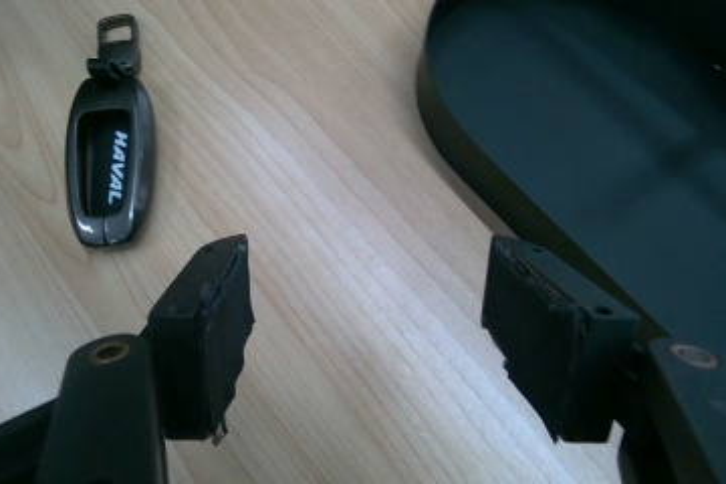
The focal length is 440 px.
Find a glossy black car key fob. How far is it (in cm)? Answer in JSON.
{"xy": [111, 126], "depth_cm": 20.9}
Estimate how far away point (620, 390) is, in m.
0.07
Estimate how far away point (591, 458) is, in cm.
17.6
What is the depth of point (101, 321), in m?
0.20
